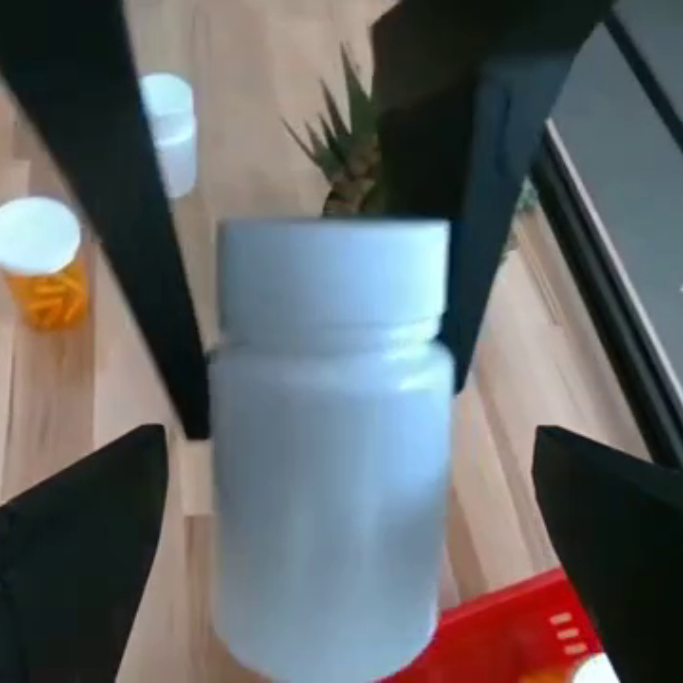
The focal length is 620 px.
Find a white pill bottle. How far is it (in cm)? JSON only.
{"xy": [331, 363], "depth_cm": 8.1}
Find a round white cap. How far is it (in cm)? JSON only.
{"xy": [31, 228], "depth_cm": 30.3}
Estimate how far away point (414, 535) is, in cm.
9.0
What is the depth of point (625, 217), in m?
1.723
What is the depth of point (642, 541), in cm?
7.7
